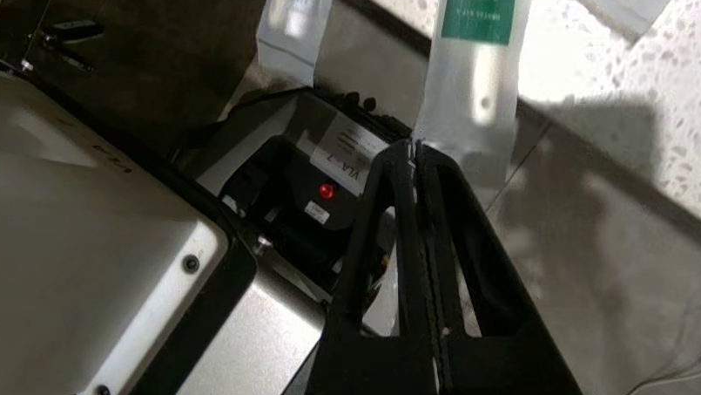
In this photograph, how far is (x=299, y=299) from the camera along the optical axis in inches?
13.15

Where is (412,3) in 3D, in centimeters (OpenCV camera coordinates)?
(2.7, -8.5, 24.2)

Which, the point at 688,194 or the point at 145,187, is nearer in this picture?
the point at 688,194

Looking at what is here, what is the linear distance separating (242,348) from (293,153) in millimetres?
631

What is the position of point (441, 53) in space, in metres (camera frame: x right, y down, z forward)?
(0.038, -0.059, 0.229)

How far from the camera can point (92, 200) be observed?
0.856 feet

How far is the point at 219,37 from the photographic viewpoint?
1.048 m

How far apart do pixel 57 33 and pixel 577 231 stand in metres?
0.900

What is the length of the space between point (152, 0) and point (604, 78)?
2.571 ft

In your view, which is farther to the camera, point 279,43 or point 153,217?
point 153,217

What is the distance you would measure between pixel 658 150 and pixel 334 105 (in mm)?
719

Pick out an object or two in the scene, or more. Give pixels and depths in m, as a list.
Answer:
- green-labelled long packet (477,24): 0.223 m

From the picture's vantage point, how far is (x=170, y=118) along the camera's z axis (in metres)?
1.095

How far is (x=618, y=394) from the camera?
1.055 meters

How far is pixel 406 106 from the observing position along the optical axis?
1.115 m

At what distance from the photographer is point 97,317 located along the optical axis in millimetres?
315

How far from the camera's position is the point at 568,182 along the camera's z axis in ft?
3.412

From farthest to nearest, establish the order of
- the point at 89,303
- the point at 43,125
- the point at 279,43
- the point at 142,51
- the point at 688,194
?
the point at 142,51
the point at 43,125
the point at 89,303
the point at 279,43
the point at 688,194
